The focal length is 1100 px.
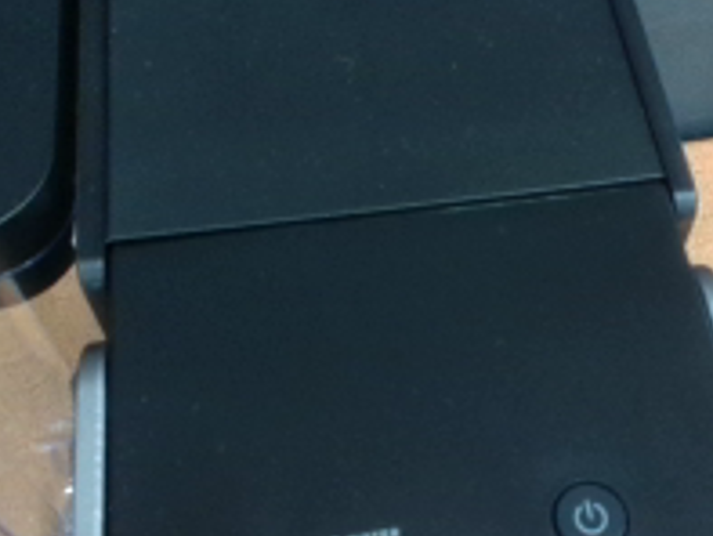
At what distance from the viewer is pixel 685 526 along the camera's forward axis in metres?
0.179

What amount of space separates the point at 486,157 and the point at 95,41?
8.7 centimetres

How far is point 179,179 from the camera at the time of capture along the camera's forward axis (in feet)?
0.721

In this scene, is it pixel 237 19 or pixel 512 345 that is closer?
pixel 512 345

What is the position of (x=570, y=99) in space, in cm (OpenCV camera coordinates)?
(4.4, -3.5, 22.6)

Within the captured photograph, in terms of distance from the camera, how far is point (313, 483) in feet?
0.612

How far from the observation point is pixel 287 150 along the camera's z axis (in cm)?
22.2

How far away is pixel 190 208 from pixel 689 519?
0.108 meters

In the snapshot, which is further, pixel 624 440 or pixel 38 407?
pixel 38 407

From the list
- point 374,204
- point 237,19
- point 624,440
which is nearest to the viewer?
point 624,440

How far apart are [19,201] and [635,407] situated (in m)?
0.122

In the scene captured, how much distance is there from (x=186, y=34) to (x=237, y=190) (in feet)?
0.139

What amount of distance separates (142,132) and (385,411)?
7.8cm

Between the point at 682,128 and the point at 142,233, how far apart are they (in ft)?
1.530

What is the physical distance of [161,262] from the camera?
0.690ft

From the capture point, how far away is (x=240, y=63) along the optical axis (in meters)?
0.234

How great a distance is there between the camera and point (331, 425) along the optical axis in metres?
0.191

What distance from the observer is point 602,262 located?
0.206 metres

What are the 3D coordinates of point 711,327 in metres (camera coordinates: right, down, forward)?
(0.065, 0.011, 0.198)

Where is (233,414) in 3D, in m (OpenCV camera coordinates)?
(-0.021, 0.025, 0.194)

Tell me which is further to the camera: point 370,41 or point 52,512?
point 52,512

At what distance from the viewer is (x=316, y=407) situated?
19.3cm

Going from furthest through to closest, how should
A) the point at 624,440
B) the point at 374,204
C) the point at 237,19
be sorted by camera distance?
the point at 237,19 → the point at 374,204 → the point at 624,440
